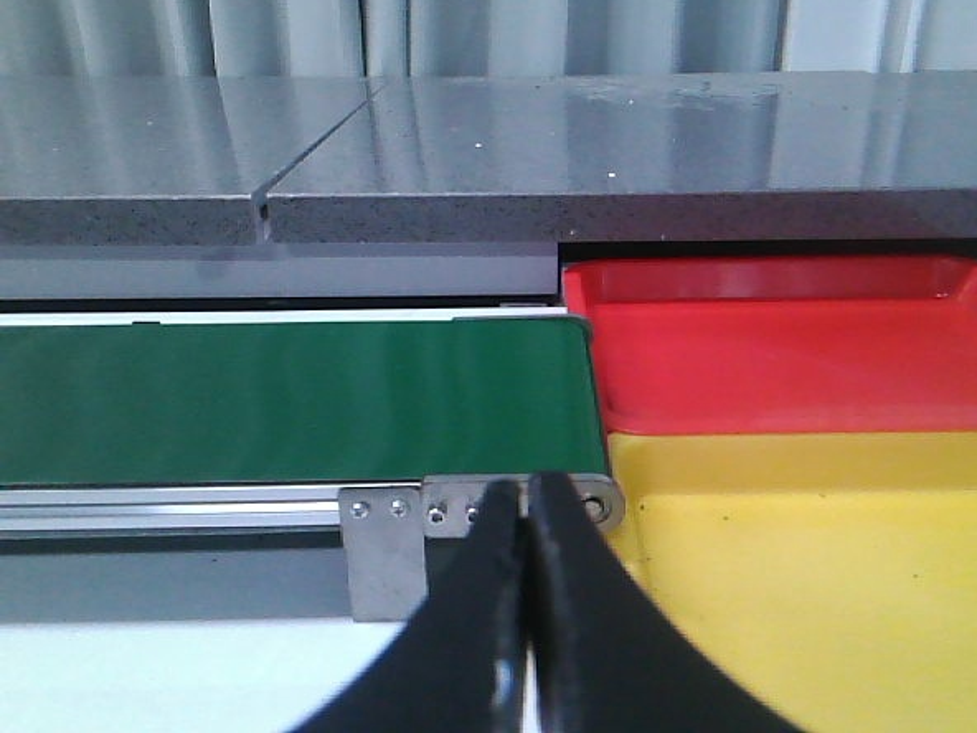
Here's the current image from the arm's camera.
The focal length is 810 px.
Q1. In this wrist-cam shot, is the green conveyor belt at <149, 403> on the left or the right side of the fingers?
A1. I'd say left.

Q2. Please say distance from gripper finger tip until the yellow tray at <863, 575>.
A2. Roughly 12.0 in.

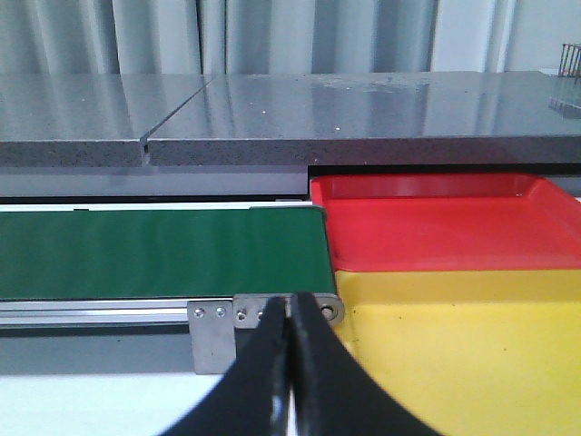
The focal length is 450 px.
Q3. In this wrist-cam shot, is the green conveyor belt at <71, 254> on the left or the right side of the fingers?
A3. I'd say left.

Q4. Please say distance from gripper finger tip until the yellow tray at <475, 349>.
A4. Roughly 12.0 in.

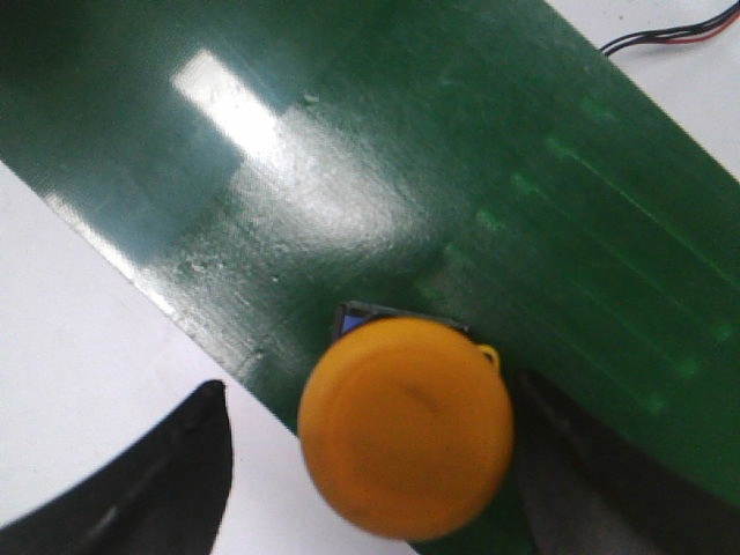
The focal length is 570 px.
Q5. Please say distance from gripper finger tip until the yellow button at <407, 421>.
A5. Roughly 0.4 in.

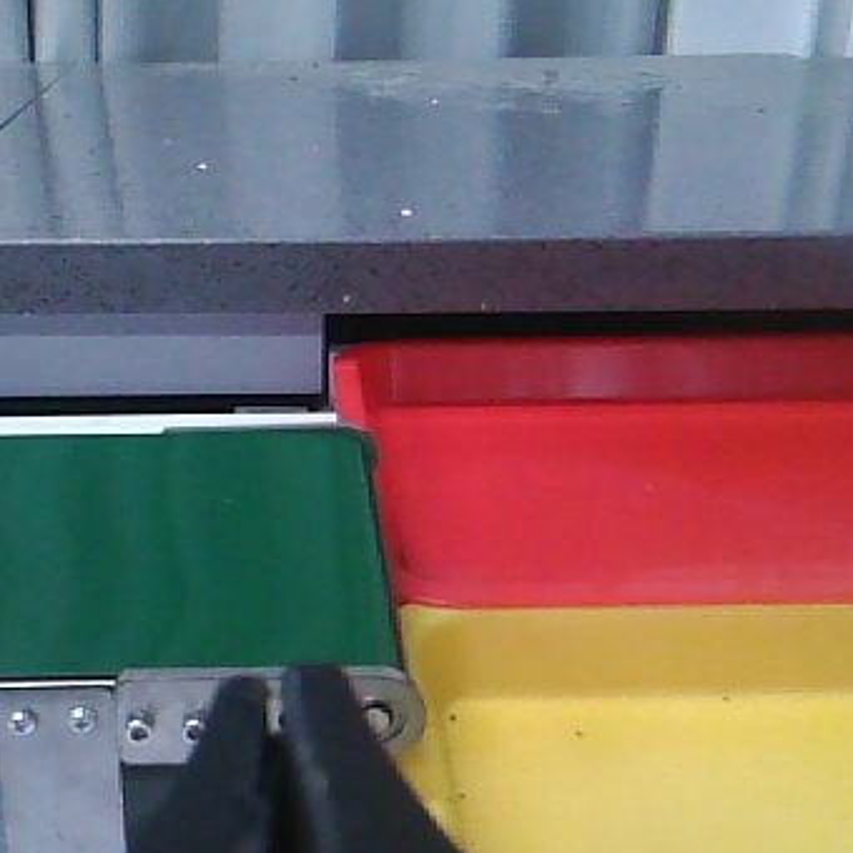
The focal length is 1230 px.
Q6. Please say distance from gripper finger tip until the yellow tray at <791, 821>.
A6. Roughly 11.9 in.

